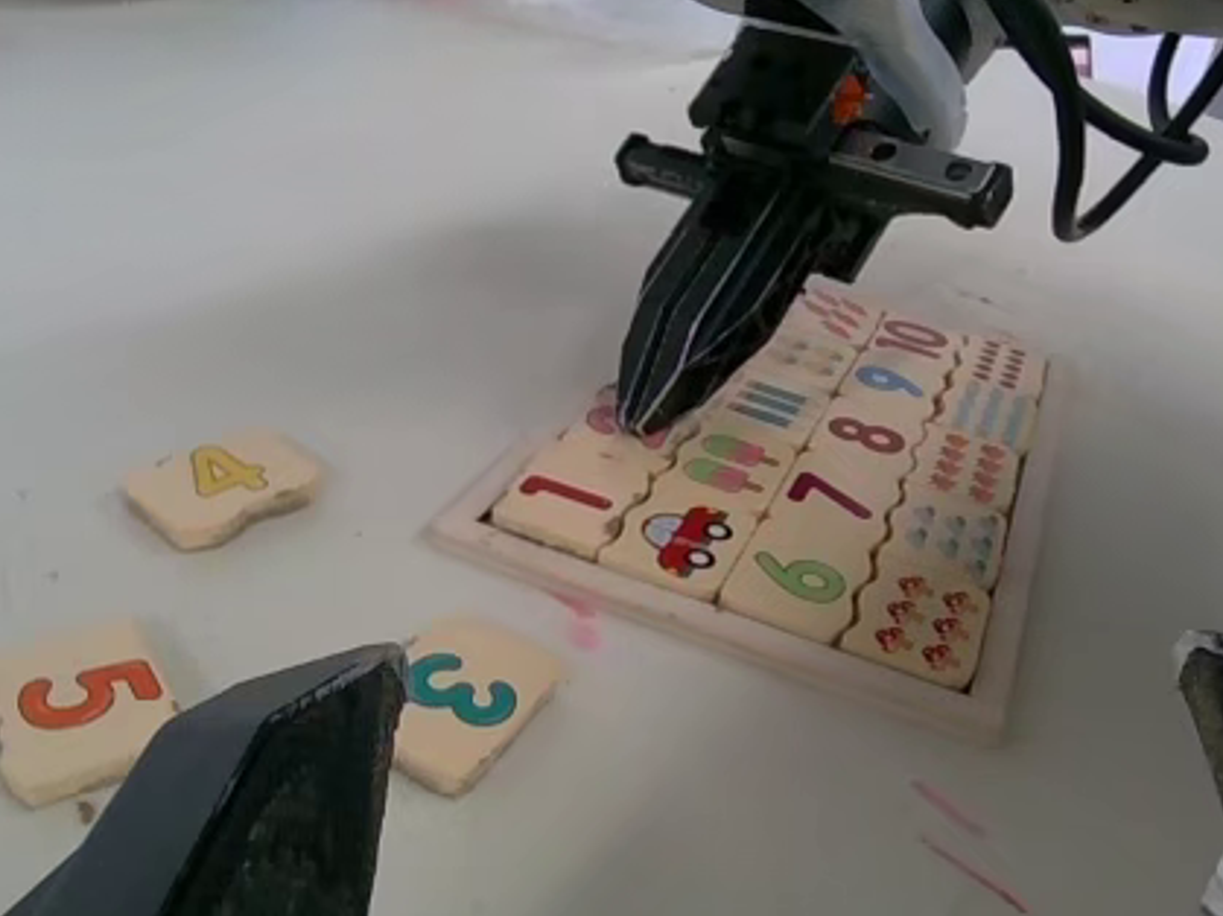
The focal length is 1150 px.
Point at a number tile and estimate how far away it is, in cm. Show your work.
Position in the image: (205, 494)
Edges: (147, 520), (304, 455)
Apparent size = √((304 - 147)² + (520 - 455)²) = 170 px
True size ≈ 3.7 cm
Depth = focal length × true size / apparent size = 1150 × 3.7 / 170 = 25.0 cm
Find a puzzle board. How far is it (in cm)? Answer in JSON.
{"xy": [836, 529], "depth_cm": 27.4}
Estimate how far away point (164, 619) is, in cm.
21.6
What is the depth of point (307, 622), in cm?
22.2
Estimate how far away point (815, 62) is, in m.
0.263
